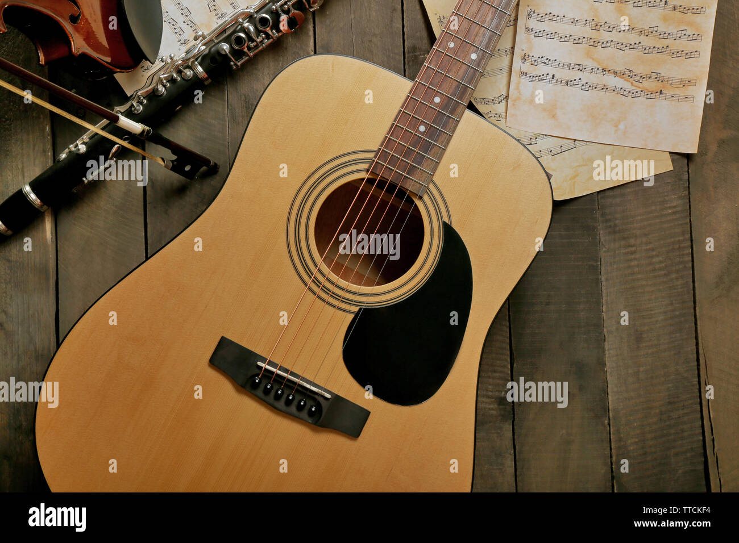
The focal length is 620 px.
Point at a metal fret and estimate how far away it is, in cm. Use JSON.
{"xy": [416, 134], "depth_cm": 56.3}
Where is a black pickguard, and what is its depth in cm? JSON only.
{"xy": [413, 331], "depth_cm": 54.8}
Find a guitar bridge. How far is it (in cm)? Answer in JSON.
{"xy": [291, 396], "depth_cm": 53.0}
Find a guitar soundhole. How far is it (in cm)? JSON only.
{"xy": [369, 232], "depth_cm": 60.8}
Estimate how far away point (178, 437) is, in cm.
52.6
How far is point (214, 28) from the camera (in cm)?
65.4
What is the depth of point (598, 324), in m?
0.685
